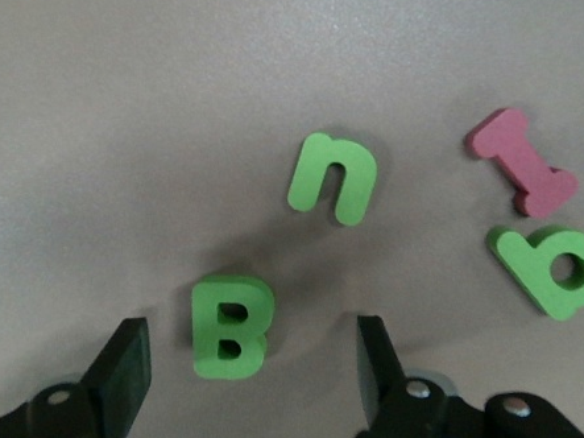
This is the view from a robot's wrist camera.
Operator: need to line up on the red letter seen at (x=522, y=162), how much each way
Use a full sentence.
Robot: In the wrist camera view, aligning the jaws with the red letter seen at (x=522, y=162) takes a move of 78 millimeters right and 58 millimeters up.
